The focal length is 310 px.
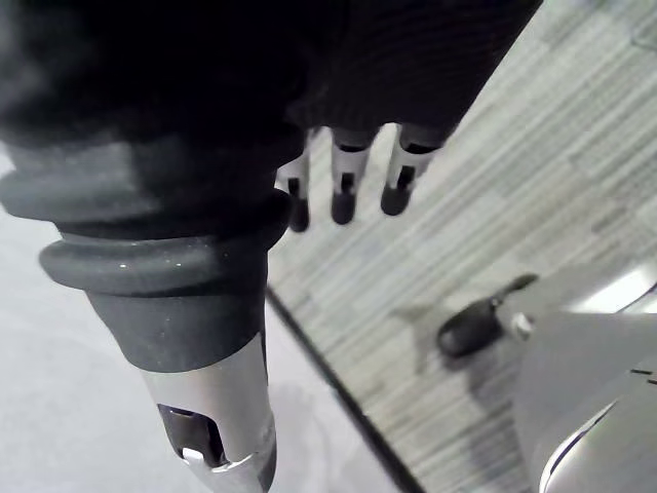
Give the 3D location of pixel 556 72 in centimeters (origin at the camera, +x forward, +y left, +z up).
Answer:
(52.9, -40.4, 31.8)

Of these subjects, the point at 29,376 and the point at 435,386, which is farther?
the point at 435,386

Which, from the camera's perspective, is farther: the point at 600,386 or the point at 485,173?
the point at 485,173

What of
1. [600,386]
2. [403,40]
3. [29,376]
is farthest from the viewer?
[29,376]

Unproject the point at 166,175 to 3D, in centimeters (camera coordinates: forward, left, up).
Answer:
(4.4, 2.2, 1.2)

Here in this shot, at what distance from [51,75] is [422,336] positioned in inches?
24.27

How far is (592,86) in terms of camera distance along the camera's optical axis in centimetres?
50.6

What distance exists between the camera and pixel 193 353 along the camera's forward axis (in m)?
0.064

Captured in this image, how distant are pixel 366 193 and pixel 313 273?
20.7 centimetres

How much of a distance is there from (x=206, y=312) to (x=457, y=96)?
3.34 inches

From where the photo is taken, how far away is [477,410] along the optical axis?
54.0 centimetres

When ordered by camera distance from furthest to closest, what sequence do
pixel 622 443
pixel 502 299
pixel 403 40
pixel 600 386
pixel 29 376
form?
pixel 502 299, pixel 29 376, pixel 600 386, pixel 622 443, pixel 403 40

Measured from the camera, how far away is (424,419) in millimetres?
576

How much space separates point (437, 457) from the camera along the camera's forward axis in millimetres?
563

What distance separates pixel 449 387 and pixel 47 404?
0.560 metres

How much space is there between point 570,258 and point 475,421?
1.027ft

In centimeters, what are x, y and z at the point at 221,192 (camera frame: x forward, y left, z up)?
(5.0, 1.6, 1.1)

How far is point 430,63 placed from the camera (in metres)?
0.070

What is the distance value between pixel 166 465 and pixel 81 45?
36.9 cm

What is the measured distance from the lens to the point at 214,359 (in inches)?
2.64

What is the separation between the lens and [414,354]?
23.22 inches

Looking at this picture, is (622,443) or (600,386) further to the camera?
(600,386)

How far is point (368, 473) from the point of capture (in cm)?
49.6
